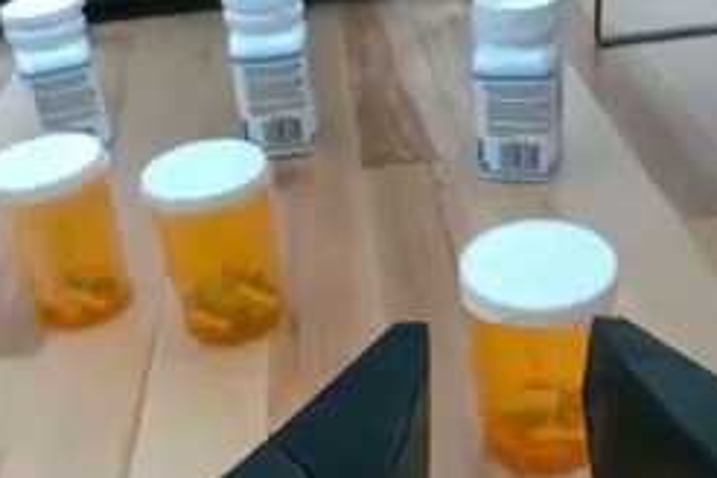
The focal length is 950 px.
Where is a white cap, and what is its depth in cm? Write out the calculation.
Location: (534, 263)
Edge pixels: (459, 272), (616, 272)
Size in pixels = 616 - 459 = 157 px
Physical size ~ 4.4 cm
Distance from the camera = focal length * physical size / size in pixels = 950 * 4.4 / 157 = 26.6 cm
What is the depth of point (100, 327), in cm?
37.5
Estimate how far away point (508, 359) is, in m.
0.269
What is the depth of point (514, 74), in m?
0.419
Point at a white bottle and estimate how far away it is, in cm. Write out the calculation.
Location: (263, 1)
Edge pixels: (230, 70), (308, 60)
Size in pixels = sqrt((308 - 230)**2 + (70 - 60)**2) = 79 px
Physical size ~ 3.9 cm
Distance from the camera = focal length * physical size / size in pixels = 950 * 3.9 / 79 = 46.9 cm
